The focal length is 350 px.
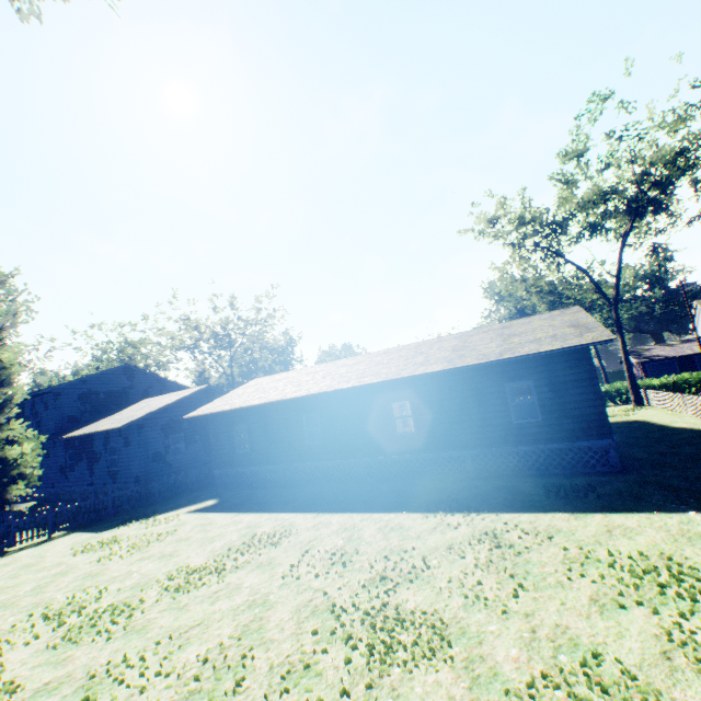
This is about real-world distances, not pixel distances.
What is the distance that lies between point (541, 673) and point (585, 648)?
0.85m

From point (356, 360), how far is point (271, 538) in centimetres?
1212

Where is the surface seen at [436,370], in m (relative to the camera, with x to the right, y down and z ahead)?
(3.45, 0.81, 14.06)

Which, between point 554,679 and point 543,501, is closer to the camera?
point 554,679

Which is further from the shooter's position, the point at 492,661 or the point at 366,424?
the point at 366,424

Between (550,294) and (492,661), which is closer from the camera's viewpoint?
(492,661)

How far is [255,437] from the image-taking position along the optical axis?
65.5 ft

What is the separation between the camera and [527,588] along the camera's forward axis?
6141mm

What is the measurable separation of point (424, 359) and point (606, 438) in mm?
7384

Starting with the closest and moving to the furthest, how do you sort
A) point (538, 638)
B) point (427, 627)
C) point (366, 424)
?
point (538, 638) < point (427, 627) < point (366, 424)

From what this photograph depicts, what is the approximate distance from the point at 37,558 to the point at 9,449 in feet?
22.5

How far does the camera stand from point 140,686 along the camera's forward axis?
5270 millimetres

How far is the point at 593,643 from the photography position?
4.75m

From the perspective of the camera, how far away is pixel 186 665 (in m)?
5.60

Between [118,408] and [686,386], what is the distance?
4832cm

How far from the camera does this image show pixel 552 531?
27.2ft

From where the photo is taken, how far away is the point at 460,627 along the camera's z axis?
5.49 meters

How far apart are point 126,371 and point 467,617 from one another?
3359 centimetres

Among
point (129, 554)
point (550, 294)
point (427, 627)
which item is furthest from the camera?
point (550, 294)

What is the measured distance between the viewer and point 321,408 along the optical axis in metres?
18.0

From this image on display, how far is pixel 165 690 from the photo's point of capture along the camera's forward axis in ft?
16.8

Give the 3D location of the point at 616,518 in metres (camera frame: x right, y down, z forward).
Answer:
(6.42, 4.07, 8.48)

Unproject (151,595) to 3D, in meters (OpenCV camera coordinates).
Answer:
(-4.69, 5.77, 8.27)
